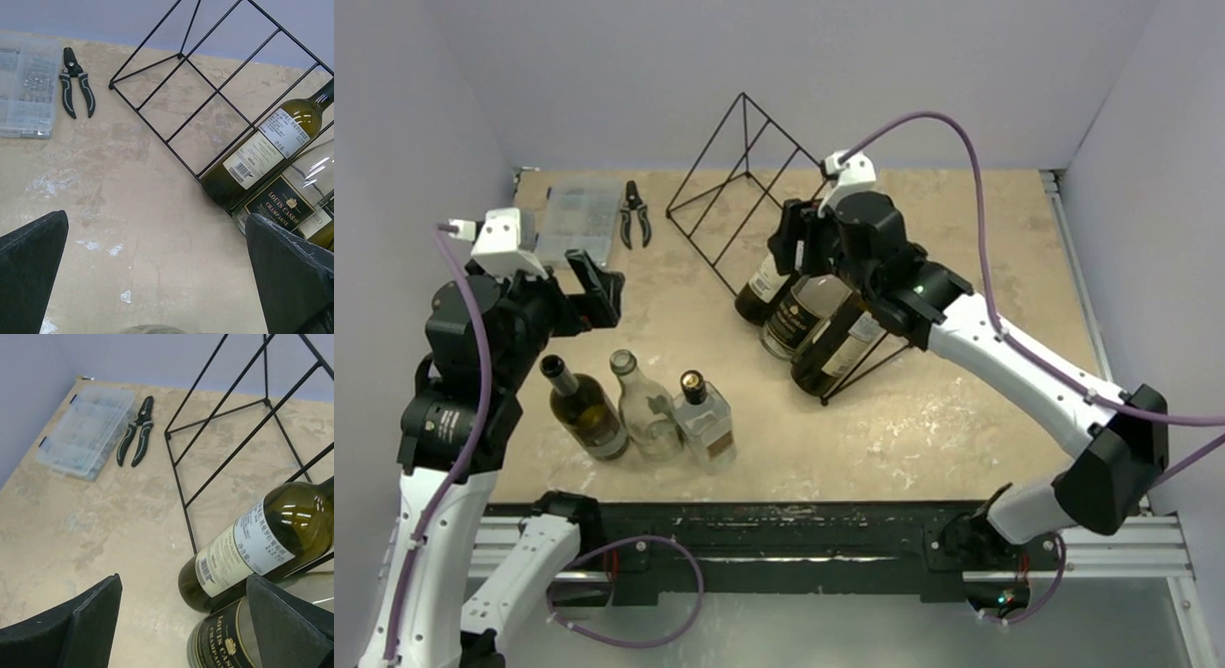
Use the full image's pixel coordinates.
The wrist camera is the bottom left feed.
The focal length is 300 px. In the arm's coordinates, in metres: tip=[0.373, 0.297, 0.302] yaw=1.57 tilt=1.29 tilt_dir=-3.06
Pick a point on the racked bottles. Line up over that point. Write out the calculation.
Racked bottles: at (291, 522)
Where the gripper would land: (232, 629)
Gap right in the picture ≈ 0.064 m
Gap up in the picture ≈ 0.074 m
Picture right, in the arm's axes = (cos(yaw), sin(yaw)) = (cos(1.57), sin(1.57)) = (0.001, 1.000)
Picture up, in the arm's axes = (-sin(yaw), cos(yaw)) = (-1.000, 0.001)
Move = gap right × picture right + gap up × picture up = 0.064 × (0.001, 1.000) + 0.074 × (-1.000, 0.001) = (-0.074, 0.064) m
New position = tip + move = (0.373, 0.297) + (-0.074, 0.064) = (0.299, 0.361) m
Length of the move = √((-0.074)² + 0.064²) = 0.098 m
Already lined up (within 0.02 m)? 0.098 ≥ 0.02, so no
